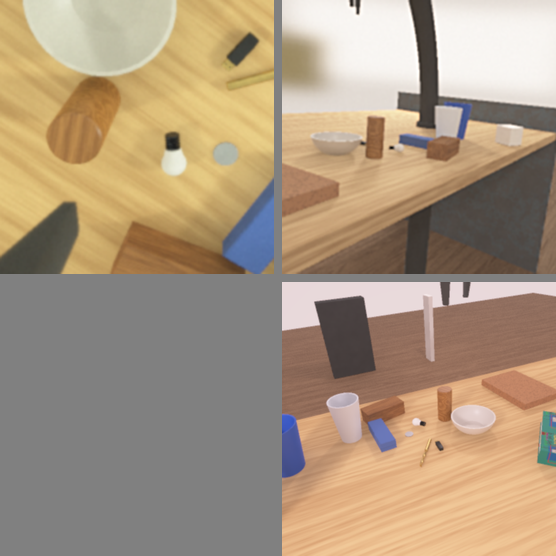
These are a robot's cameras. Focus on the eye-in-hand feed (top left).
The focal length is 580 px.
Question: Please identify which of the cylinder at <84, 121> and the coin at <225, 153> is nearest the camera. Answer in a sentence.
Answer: Measured from the camera, the closer of the cylinder at <84, 121> and the coin at <225, 153> is the cylinder.

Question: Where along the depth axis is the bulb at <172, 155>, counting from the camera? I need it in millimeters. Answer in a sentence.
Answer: In this image, the depth of the bulb at <172, 155> is roughly 449 millimeters.

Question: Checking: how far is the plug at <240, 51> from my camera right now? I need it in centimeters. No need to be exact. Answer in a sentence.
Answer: The distance from the camera to the plug at <240, 51> is 42 centimeters.

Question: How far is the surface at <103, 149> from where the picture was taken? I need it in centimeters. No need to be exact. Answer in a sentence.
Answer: The camera sees the surface at <103, 149> at a depth of 47 centimeters.

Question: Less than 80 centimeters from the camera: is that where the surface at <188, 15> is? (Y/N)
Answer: Y.

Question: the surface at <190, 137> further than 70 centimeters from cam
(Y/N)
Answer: N.

